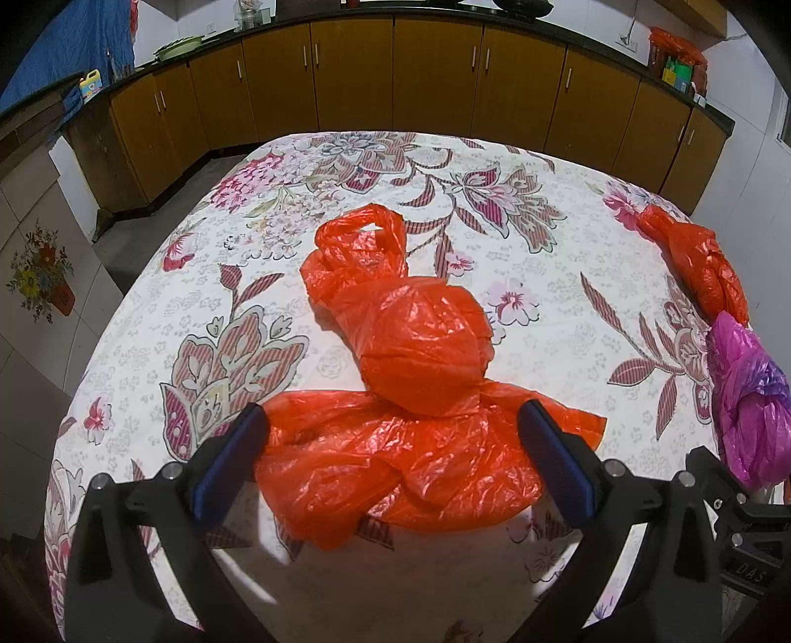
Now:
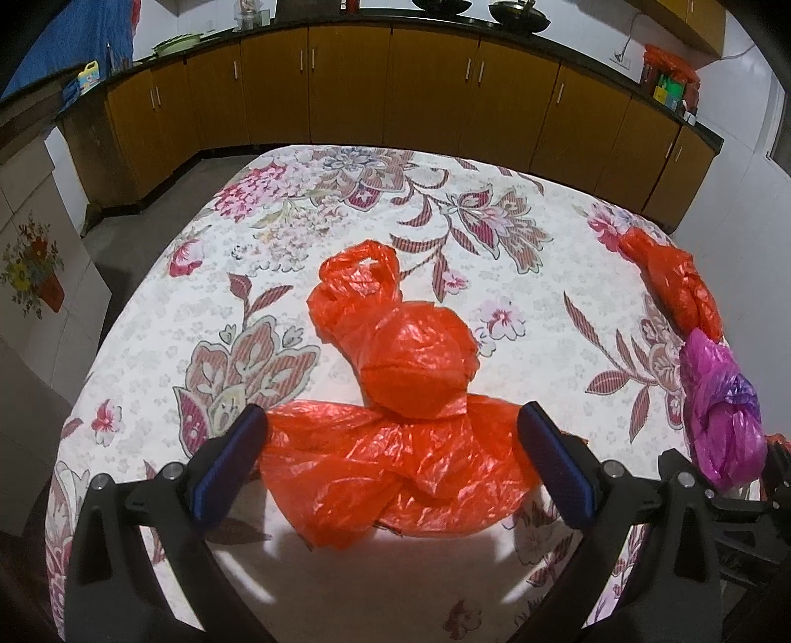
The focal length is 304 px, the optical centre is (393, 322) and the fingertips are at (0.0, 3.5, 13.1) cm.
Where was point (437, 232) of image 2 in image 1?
[441, 212]
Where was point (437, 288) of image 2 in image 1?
[440, 270]
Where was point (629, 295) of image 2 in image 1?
[651, 276]
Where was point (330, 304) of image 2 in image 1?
[327, 275]
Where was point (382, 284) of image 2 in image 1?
[387, 255]
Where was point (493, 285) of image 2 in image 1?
[502, 266]
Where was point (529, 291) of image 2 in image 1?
[542, 271]
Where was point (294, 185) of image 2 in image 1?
[290, 172]
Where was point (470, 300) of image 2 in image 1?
[476, 283]
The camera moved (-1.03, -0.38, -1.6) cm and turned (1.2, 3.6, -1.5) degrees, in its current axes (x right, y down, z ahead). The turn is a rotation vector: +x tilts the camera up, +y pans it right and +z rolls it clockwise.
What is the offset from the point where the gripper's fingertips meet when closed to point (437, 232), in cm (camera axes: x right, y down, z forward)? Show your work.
In image 1: (441, 212)
Lens distortion: too large to triangulate
Depth ≈ 20.7 cm
Right of the camera ≈ 3.1 cm
Down from the camera ≈ -6.4 cm
From the fingertips = (right, down, depth) − fingertips = (3.1, -6.4, 20.7) − (0.0, 3.5, 13.1) = (3.1, -9.9, 7.6) cm
Would the fingertips close on that exact spot? no
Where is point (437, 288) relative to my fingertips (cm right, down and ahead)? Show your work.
In image 1: (440, 270)
Lens distortion: small
Without the rotation = (440, 270) rotated by (-1.2, -3.6, 1.5) degrees = (422, 278)
Shift in x = 422 − 437 = -15 px
Pixels from centre = 422 − 393 = 29 px
Depth = (focal length × move right − pixels from centre × move ahead) / shift = (304 × (-1.03) − 29 × (-1.6)) / (-15) = (-313.12 − (-46.4)) / (-15) = -266.72 / (-15) = 17.8 cm
Right of the camera = (x − centre x) × depth / focal length = (437 − 393) × 17.8 / 304 = 2.6 cm
Down from the camera = (y − centre y) × depth / focal length = (288 − 322) × 17.8 / 304 = -2.0 cm
From the fingertips = (right, down, depth) − fingertips = (2.6, -2.0, 17.8) − (0.0, 3.5, 13.1) = (2.6, -5.5, 4.7) cm
Would the fingertips close on that exact spot? no
